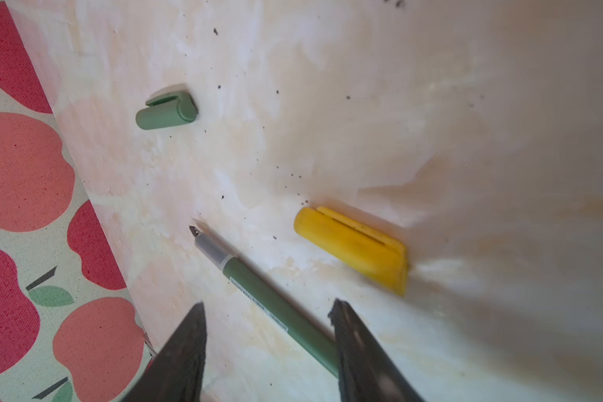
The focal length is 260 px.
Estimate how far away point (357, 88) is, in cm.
8.0
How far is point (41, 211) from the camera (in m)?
0.448
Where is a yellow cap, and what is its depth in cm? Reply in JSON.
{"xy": [365, 248], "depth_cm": 8.6}
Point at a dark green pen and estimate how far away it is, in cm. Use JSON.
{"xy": [311, 338], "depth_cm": 12.5}
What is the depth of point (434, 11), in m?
0.062
